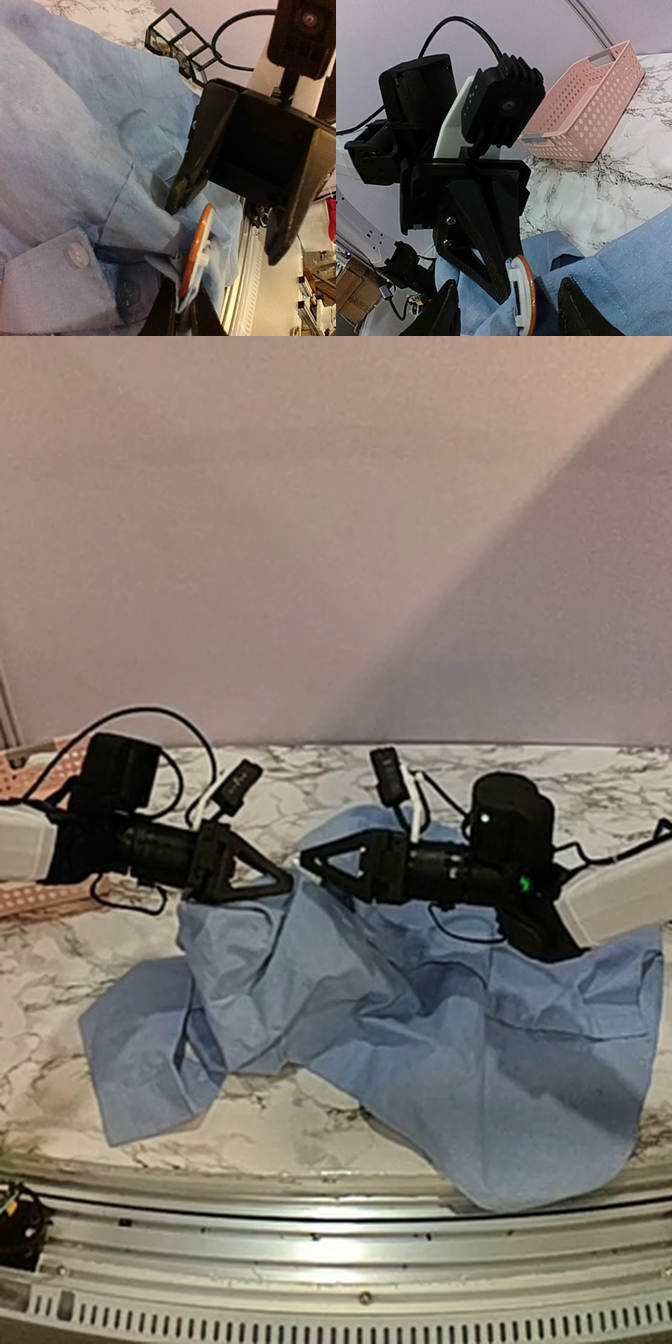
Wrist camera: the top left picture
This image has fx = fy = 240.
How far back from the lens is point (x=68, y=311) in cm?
Close to 15.1 centimetres.
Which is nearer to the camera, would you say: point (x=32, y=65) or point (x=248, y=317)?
Point (x=32, y=65) sits closer.
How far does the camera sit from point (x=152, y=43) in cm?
Estimated at 44.7 centimetres.
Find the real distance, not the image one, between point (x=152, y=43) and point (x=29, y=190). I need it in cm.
Best guess: 40.2 centimetres.
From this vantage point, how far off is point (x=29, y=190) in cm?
About 16.3 centimetres from the camera.
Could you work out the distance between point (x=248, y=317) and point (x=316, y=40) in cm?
They're about 48.8 centimetres apart.
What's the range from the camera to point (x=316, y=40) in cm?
That's 9.6 centimetres.
